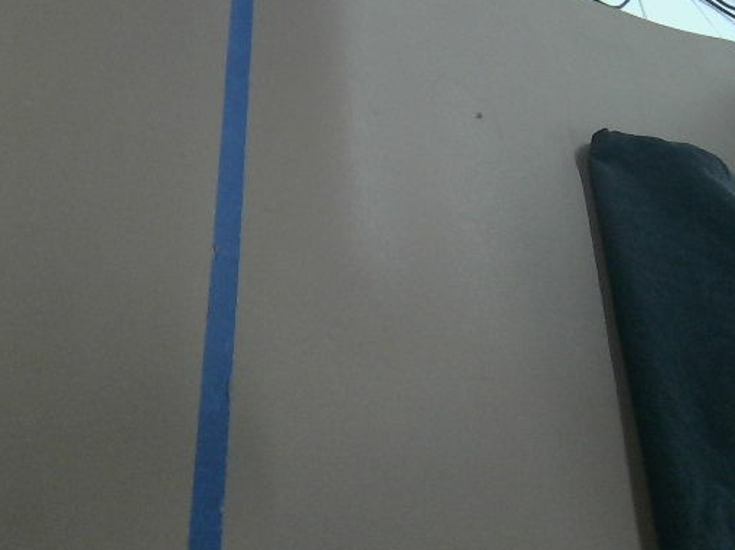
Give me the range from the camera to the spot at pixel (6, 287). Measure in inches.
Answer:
about 8 inches
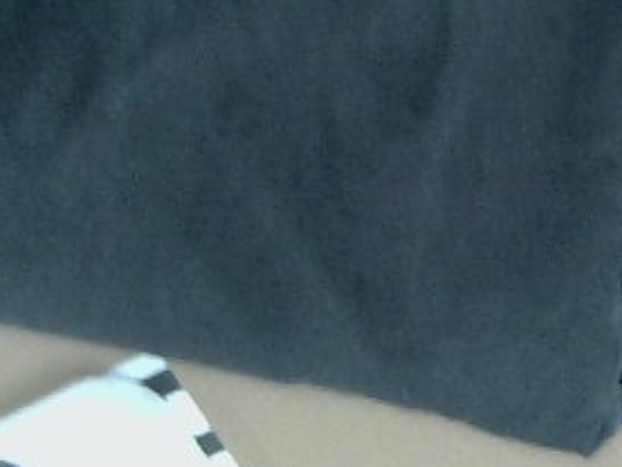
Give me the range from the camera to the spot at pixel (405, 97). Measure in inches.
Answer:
about 8 inches
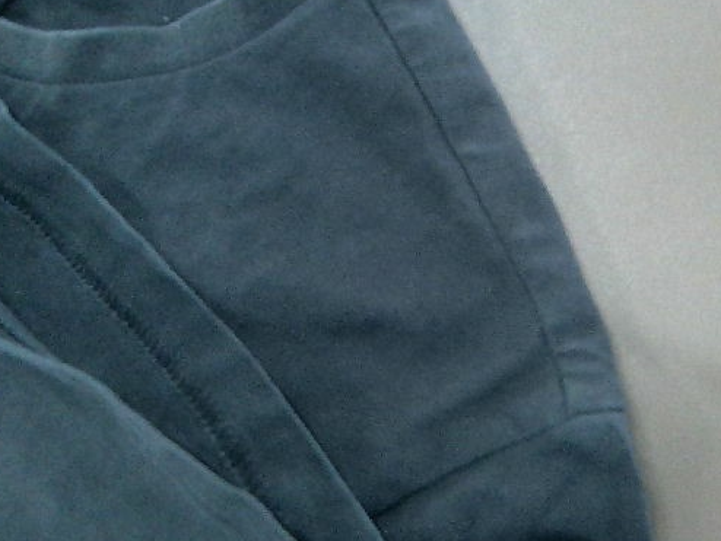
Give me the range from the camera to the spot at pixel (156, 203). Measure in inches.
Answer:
about 7 inches
